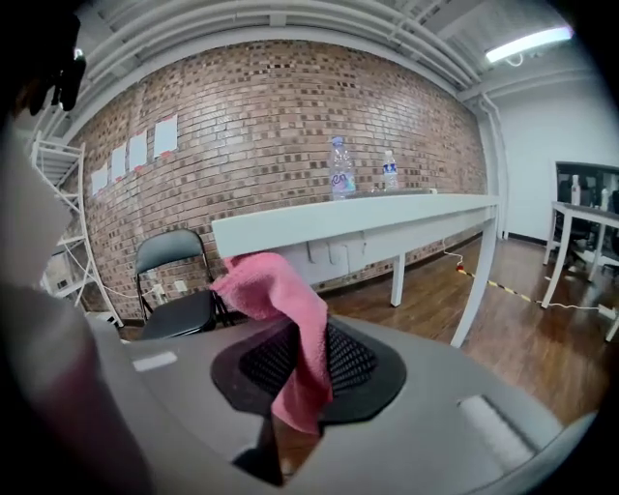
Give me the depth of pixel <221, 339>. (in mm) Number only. 56
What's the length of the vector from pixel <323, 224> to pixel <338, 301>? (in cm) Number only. 114.9
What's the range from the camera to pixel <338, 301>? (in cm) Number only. 112.2
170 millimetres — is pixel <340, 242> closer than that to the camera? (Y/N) Y
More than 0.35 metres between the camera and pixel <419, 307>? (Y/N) Y
